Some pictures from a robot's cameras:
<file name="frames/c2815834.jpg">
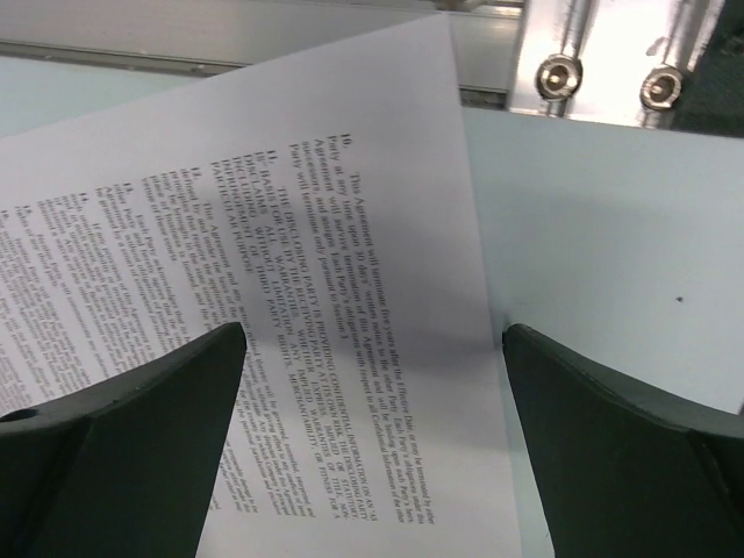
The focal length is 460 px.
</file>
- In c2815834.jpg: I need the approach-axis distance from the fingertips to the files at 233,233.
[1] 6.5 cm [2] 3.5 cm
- [2]
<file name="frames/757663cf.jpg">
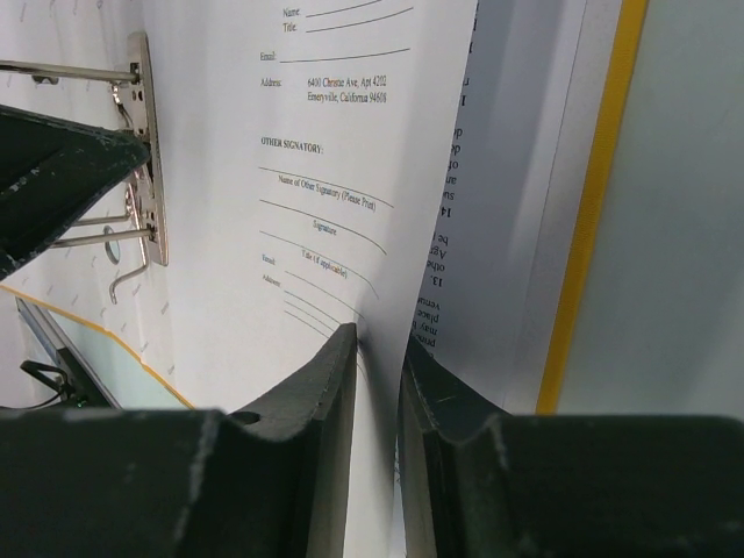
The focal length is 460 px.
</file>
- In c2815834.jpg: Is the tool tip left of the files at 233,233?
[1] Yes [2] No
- [2]
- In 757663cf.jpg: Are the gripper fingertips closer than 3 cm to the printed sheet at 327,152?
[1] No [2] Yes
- [1]
